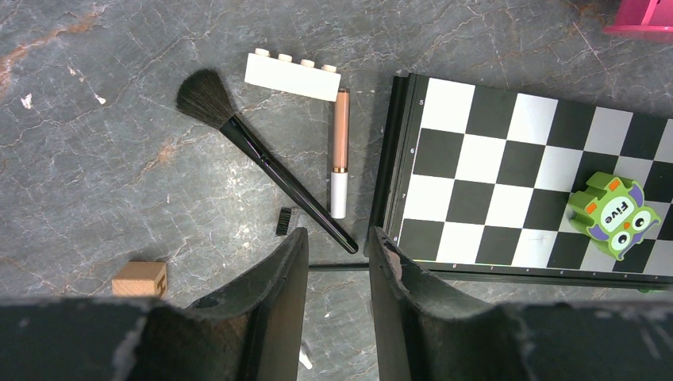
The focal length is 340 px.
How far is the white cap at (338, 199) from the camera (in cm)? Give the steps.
Real size ≈ 3.8 cm
Endpoints: (338, 218), (339, 173)
Size in pixels = √((339 − 338)² + (218 − 173)²) = 45 px
Depth = focal length × real size ÷ size in pixels = 340 × 3.8 ÷ 45 = 28.7 cm
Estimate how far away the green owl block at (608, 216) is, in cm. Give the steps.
Real size ≈ 5.5 cm
Endpoints: (589, 236), (640, 185)
Size in pixels = √((640 − 589)² + (236 − 185)²) = 72 px
Depth = focal length × real size ÷ size in pixels = 340 × 5.5 ÷ 72 = 26.0 cm
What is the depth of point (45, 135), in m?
0.248
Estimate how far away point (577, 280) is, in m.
0.312
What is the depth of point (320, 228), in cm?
30.1
